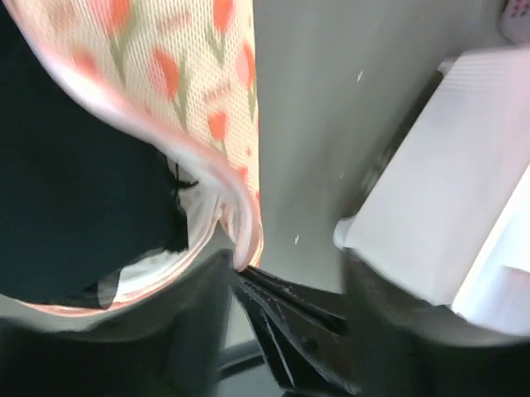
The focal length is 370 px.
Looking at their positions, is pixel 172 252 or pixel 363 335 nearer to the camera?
pixel 363 335

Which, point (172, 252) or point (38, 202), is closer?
point (38, 202)

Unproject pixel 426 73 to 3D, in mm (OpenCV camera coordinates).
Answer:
(202, -157, 453)

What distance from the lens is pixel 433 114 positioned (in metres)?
0.429

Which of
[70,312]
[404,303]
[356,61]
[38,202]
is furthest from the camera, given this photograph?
[356,61]

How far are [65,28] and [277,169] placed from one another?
215 mm

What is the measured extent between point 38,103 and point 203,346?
0.515 feet

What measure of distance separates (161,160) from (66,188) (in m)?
0.064

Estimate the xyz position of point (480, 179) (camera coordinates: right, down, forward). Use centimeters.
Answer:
(20.7, -1.8, 34.2)

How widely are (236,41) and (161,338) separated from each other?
218 millimetres

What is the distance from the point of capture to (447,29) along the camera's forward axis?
0.451 m

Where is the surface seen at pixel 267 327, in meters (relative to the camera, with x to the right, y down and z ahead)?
(0.001, 0.077, 0.217)

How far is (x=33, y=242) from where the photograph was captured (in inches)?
7.85

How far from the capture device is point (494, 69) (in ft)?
1.302

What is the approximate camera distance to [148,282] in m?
0.270

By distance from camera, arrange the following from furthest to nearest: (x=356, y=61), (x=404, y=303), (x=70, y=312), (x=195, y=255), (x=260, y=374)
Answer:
1. (x=260, y=374)
2. (x=356, y=61)
3. (x=195, y=255)
4. (x=70, y=312)
5. (x=404, y=303)

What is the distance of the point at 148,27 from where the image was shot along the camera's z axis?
200 mm

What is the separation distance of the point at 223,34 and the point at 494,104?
0.303 m

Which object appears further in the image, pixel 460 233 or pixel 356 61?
pixel 356 61

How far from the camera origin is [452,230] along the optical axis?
33.9 cm

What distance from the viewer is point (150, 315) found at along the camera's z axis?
0.266 ft

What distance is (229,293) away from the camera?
13.7 centimetres

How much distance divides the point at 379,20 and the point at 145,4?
0.265 meters
